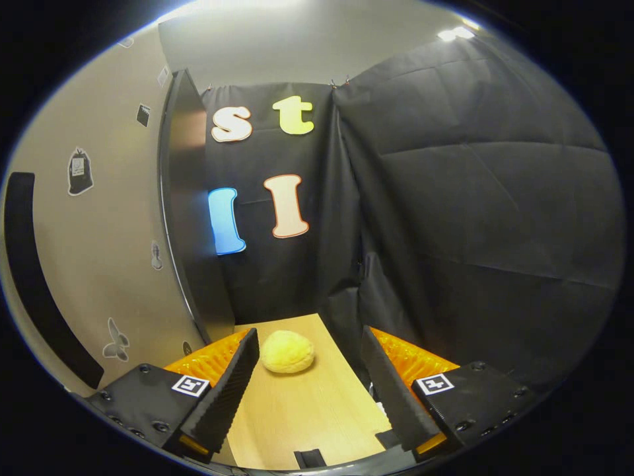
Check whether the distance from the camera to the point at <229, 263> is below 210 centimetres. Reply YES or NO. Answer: YES
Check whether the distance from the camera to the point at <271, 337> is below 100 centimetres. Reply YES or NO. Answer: YES
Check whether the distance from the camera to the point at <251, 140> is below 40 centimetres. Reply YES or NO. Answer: NO
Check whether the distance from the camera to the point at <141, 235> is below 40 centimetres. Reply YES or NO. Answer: YES
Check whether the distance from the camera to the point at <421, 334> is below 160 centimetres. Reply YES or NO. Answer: YES
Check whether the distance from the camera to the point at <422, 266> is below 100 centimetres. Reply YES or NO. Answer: YES
